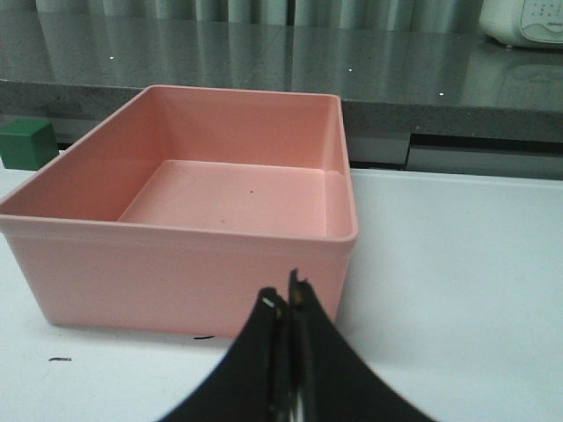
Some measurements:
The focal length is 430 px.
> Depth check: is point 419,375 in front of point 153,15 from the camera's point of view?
yep
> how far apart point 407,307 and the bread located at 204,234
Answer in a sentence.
I don't see the bread anywhere in the frame.
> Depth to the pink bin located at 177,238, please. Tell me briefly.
About 27.5 cm.
